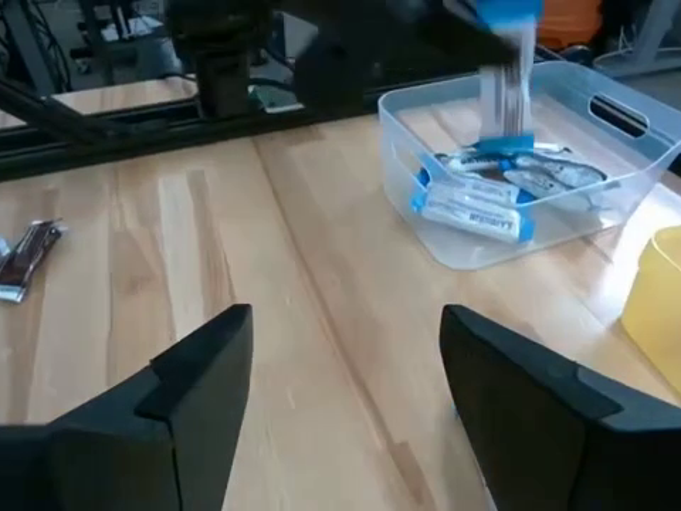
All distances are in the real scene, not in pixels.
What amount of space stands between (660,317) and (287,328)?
8.52 inches

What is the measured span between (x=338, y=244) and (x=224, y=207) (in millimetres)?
107

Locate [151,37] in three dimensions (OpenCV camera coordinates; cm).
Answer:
(-96.9, -111.3, 229.1)

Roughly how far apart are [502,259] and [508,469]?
278 millimetres

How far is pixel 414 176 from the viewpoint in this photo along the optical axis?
0.403m

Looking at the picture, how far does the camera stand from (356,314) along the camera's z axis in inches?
12.05

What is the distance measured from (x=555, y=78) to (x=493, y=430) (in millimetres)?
420

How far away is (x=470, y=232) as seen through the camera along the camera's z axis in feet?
1.183

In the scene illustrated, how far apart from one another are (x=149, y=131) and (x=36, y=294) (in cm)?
19.9

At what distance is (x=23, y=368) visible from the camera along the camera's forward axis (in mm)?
271

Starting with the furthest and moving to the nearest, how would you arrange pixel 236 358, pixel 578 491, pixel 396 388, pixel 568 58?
pixel 568 58 > pixel 396 388 > pixel 236 358 > pixel 578 491

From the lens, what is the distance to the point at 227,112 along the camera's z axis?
0.459m

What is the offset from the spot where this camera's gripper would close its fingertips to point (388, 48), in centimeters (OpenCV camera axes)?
(1.5, -10.3, 8.0)

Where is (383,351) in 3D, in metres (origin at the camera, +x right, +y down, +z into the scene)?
(0.026, 0.059, 0.286)

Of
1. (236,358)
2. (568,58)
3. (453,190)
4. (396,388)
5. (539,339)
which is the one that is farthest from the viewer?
(568,58)

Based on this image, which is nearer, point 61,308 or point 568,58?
point 61,308

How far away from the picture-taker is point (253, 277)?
33.0 cm

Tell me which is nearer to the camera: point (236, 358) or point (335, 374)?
point (236, 358)

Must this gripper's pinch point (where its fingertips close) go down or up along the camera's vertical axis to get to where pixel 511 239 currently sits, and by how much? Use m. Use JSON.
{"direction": "up", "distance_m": 0.030}

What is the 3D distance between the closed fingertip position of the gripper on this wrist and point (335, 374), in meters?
0.172

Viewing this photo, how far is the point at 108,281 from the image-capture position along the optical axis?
324mm

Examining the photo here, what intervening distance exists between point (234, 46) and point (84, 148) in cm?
17.3

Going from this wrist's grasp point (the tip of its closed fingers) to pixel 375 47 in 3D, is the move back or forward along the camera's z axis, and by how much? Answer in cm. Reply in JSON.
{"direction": "forward", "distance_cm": 8.0}

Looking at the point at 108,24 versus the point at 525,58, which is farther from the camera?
the point at 108,24

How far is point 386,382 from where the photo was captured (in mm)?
270

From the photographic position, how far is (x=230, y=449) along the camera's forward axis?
0.285 feet

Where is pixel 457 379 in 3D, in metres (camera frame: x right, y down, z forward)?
(0.025, 0.026, 0.100)
